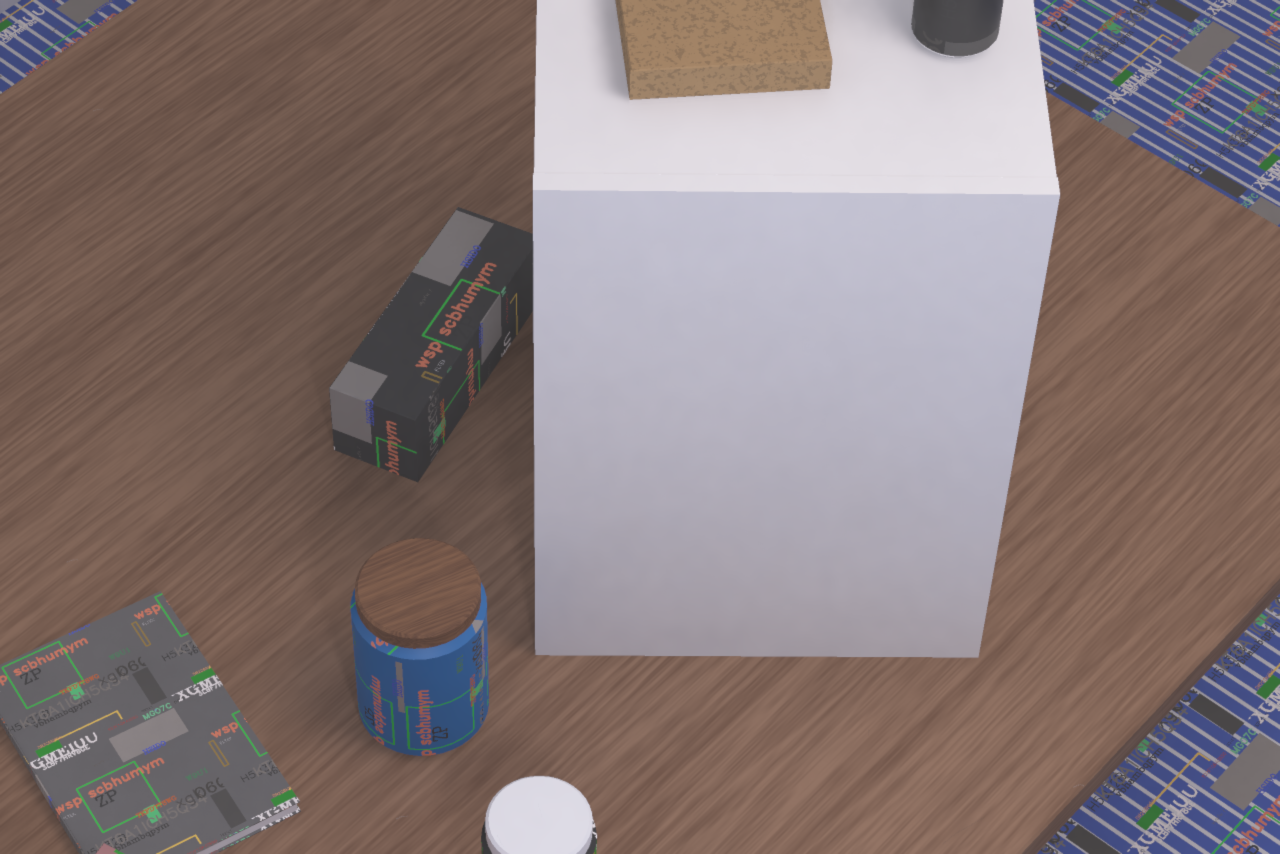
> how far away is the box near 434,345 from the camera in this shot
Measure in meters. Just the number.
2.26
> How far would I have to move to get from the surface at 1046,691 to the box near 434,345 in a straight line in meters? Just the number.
0.50
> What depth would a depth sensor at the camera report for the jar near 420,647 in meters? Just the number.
2.02
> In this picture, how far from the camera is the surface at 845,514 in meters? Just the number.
2.06
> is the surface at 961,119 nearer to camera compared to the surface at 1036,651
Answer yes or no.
Yes
